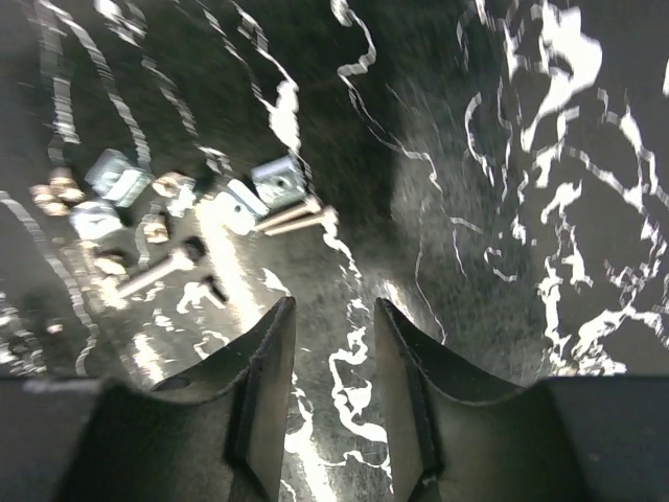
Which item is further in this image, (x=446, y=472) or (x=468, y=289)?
(x=468, y=289)

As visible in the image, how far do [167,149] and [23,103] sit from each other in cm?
6.5

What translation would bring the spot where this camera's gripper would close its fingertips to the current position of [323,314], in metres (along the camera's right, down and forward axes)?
(-0.006, 0.012, 0.068)

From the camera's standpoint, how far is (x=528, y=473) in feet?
0.120

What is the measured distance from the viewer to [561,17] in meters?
0.170

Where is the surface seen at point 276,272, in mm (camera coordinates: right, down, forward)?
(-32, 9, 209)

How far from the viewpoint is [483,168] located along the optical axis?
19.1 cm

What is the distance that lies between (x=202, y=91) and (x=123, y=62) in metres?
0.035

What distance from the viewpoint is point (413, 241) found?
0.667 ft

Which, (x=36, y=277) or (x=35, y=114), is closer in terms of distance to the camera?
(x=35, y=114)

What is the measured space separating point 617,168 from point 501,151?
0.186ft

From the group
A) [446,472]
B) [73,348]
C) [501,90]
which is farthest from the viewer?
[73,348]

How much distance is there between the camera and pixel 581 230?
20.1cm

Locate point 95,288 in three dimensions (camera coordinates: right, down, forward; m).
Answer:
(-0.127, 0.017, 0.212)

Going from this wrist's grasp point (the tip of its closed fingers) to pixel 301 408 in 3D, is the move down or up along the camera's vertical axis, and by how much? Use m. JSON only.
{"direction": "down", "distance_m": 0.070}

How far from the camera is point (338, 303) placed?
8.47 inches

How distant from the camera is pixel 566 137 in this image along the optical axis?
186mm

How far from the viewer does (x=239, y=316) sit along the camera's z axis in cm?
21.8

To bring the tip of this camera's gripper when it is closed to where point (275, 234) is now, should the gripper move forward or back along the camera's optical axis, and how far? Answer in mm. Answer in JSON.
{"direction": "forward", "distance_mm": 53}

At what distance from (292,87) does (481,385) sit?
151 mm

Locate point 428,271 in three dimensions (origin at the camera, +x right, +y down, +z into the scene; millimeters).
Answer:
(46, 8, 209)

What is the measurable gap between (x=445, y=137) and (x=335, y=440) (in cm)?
18.4

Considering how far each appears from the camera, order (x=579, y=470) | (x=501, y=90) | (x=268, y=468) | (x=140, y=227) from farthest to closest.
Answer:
(x=140, y=227) > (x=501, y=90) > (x=268, y=468) > (x=579, y=470)

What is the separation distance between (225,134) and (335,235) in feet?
0.228

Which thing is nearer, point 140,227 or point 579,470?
point 579,470

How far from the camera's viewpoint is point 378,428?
0.243 meters

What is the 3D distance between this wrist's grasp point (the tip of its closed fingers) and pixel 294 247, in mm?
63
